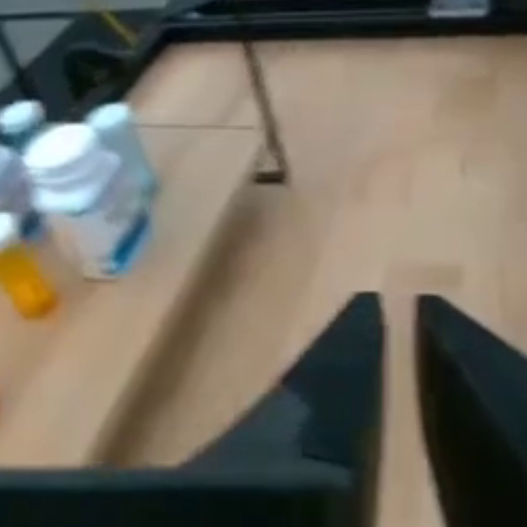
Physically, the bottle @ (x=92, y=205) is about 0.09m in length.
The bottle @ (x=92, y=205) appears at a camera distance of 0.37m.
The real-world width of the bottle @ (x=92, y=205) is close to 0.05m.
